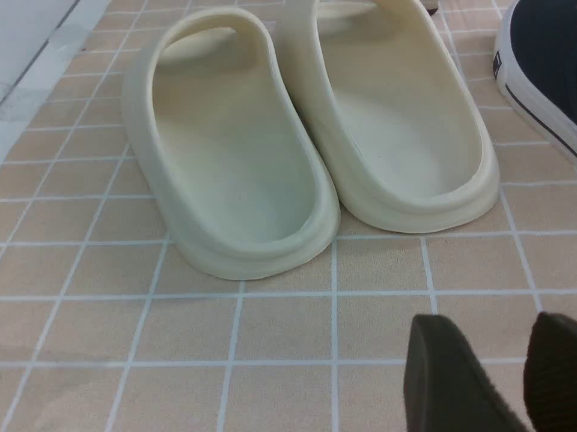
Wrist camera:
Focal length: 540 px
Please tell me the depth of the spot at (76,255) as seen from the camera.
~31.1 centimetres
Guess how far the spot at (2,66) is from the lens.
~51.6 centimetres
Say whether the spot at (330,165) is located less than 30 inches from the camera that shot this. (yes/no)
Yes
